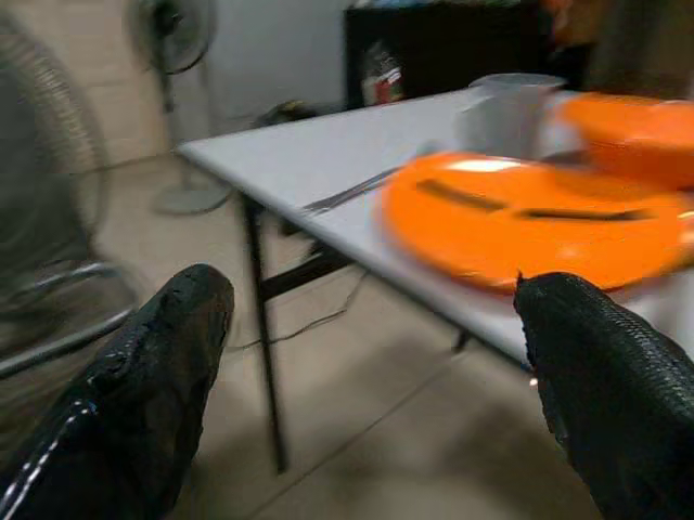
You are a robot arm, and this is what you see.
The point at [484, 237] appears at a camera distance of 32.7 cm.
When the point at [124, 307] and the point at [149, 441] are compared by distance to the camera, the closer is the point at [149, 441].
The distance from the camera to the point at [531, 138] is 45.8 cm.
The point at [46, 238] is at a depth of 78.6 cm.
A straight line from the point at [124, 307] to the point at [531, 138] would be 66.8 cm long.
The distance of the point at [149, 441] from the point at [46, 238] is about 88.7 cm.
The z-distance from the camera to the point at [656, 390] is 6.1 cm.
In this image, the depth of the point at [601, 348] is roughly 7.0 cm.
